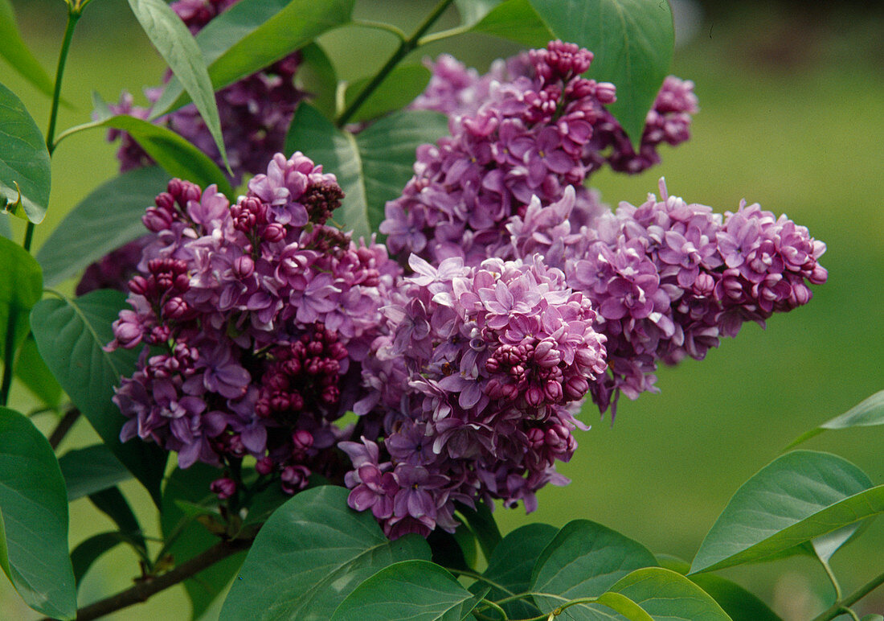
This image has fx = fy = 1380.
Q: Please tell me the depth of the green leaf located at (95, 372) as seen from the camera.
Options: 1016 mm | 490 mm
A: 490 mm
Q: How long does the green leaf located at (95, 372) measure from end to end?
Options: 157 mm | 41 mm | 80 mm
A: 80 mm
